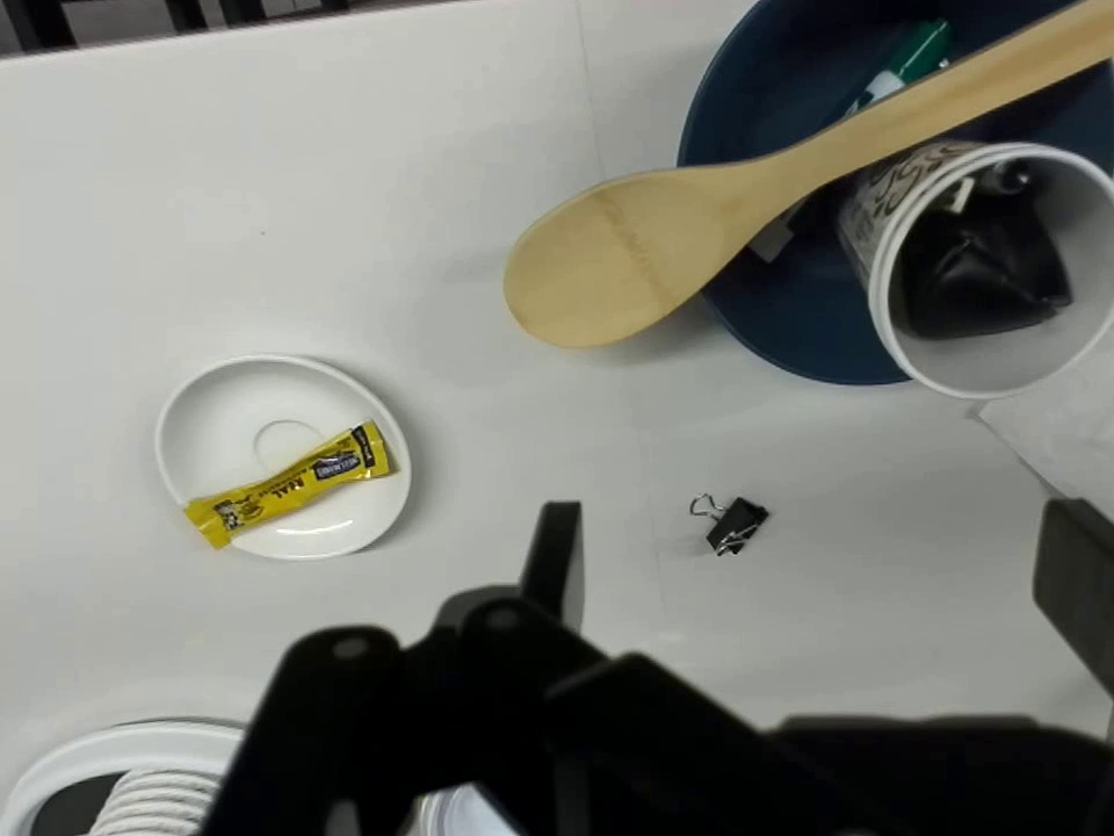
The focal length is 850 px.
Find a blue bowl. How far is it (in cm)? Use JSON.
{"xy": [807, 48], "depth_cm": 36.8}
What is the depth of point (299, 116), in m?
0.365
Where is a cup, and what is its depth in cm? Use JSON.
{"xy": [998, 364], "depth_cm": 32.2}
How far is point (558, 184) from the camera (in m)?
0.387
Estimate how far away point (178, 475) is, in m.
0.427
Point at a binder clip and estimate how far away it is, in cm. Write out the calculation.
Location: (739, 518)
Edge pixels: (697, 496), (749, 539)
Apparent size = √((749 - 697)² + (539 - 496)²) = 67 px
Physical size ≈ 4.0 cm
Distance = focal length × physical size / apparent size = 850 × 4.0 / 67 = 50.7 cm
